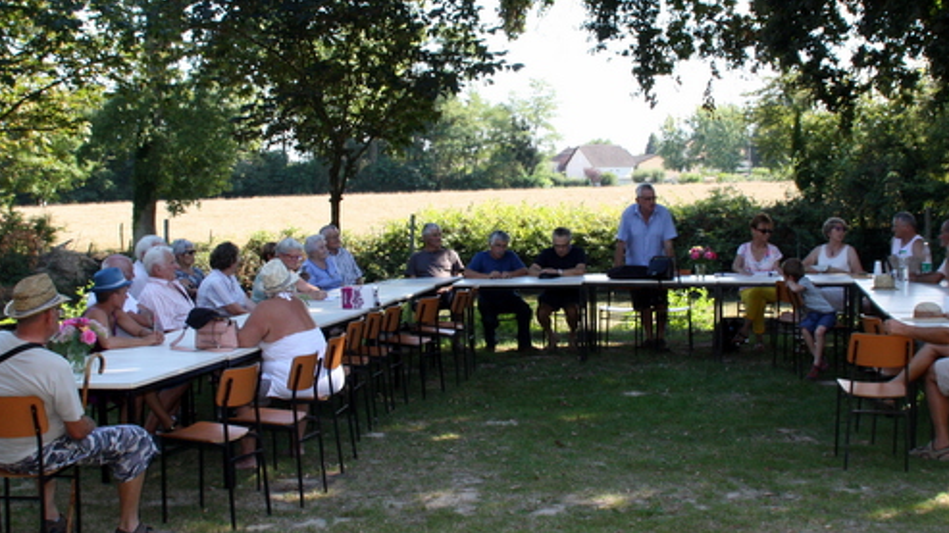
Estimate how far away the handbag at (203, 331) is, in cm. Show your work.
Endpoints: (169, 342), (237, 343)
Actual size ~ 39.3 cm
Size in pixels = sqrt((237 - 169)**2 + (343 - 342)**2) = 68 px
Focal length ~ 1120 px
Distance = focal length * actual size / size in pixels = 1120 * 39.3 / 68 = 647.3 cm
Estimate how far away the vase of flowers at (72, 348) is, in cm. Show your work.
Endpoints: (93, 322), (63, 357)
Actual size ~ 23.1 cm
Size in pixels = sqrt((93 - 63)**2 + (357 - 322)**2) = 46 px
Distance = focal length * actual size / size in pixels = 1120 * 23.1 / 46 = 562.4 cm
